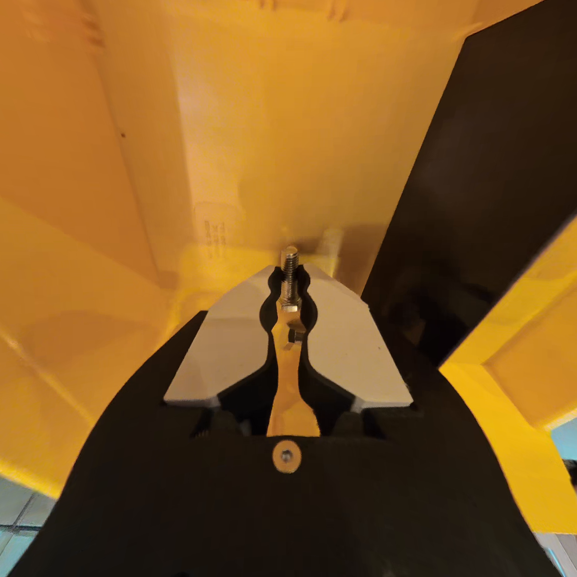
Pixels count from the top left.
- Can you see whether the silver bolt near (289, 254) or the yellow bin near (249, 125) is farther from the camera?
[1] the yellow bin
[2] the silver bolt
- 2
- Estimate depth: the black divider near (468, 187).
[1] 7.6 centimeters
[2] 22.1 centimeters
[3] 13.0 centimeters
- 1
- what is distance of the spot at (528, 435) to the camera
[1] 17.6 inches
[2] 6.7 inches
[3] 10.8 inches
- 2
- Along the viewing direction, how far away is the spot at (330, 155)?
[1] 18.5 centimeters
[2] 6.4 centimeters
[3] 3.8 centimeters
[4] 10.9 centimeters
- 4
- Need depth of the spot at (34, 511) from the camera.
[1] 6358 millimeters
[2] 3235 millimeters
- 2
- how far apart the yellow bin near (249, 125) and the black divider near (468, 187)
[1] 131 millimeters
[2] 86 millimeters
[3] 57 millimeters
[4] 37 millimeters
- 2
